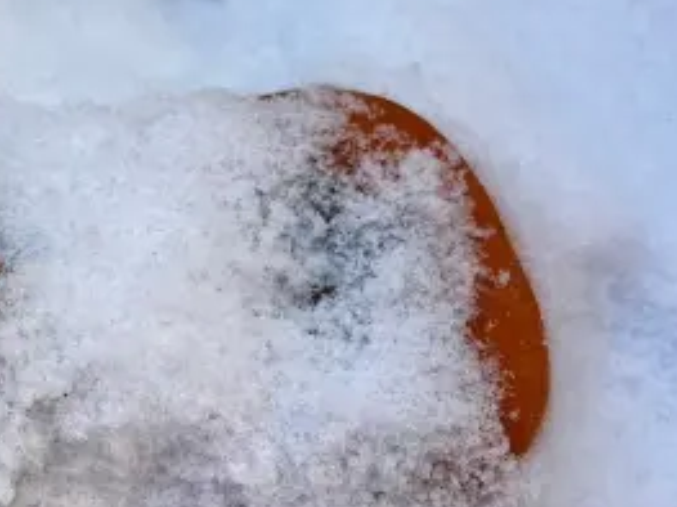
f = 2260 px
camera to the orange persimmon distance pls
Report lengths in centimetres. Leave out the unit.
38.6

